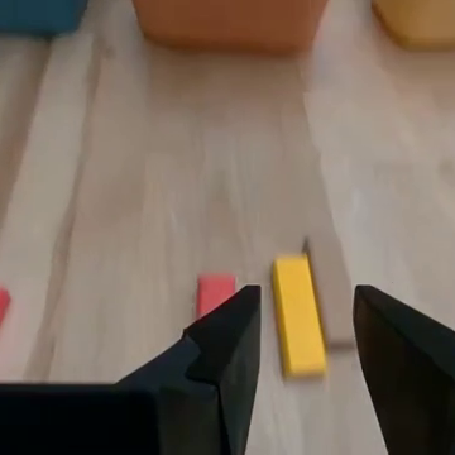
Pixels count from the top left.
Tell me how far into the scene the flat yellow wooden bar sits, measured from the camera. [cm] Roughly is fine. 25
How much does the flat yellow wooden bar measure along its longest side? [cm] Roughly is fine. 7
